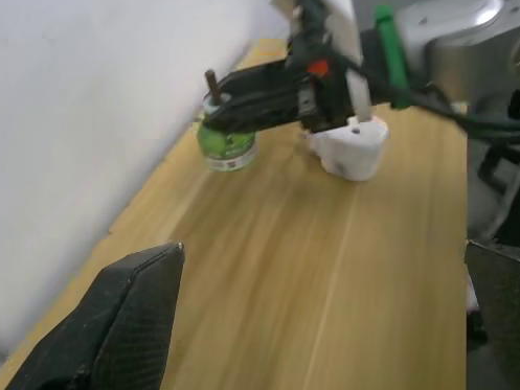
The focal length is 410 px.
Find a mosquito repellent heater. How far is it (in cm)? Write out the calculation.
Location: (351, 150)
Edges: (321, 163), (388, 137)
Size in the image = sqrt((388 - 321)**2 + (163 - 137)**2) = 72 px
True size ~ 6.6 cm
Depth = focal length * true size / size in the image = 410 * 6.6 / 72 = 37.6 cm
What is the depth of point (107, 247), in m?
0.328
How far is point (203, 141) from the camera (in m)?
0.330
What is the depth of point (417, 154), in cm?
40.8
